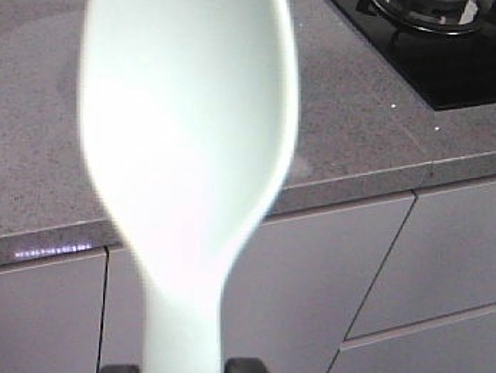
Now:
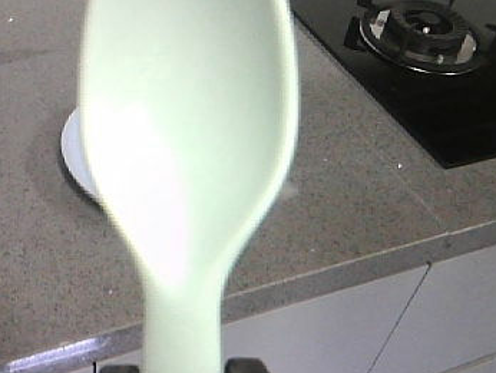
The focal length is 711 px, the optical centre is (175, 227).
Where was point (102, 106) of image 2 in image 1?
moved
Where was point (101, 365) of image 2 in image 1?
[113, 252]
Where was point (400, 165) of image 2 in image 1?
[394, 105]
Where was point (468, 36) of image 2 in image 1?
[470, 1]
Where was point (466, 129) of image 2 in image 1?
[459, 80]
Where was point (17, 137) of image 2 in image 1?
[51, 62]
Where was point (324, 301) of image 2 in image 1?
[316, 219]
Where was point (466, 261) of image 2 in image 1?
[451, 196]
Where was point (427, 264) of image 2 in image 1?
[413, 194]
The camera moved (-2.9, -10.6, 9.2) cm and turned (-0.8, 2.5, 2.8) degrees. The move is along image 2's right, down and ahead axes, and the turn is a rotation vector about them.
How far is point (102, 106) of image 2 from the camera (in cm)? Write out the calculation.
In image 1: it moved, so can't triangulate
Depth ≈ 13.9 cm
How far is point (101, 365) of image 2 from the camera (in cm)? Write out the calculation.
In image 1: (113, 252)
Lens distortion: small
Without the rotation = (113, 252) rotated by (0.8, -2.5, -2.8) degrees = (83, 246)
Shift in y = 246 - 365 = -119 px
Pixels from centre = 246 - 227 = 19 px
Depth = (focal length * move down - pixels from centre * move ahead) / shift = (711 * (-10.6) - 19 * 9.2) / (-119) = (-7536.6 - 174.8) / (-119) = -7711.4 / (-119) = 64.8 cm
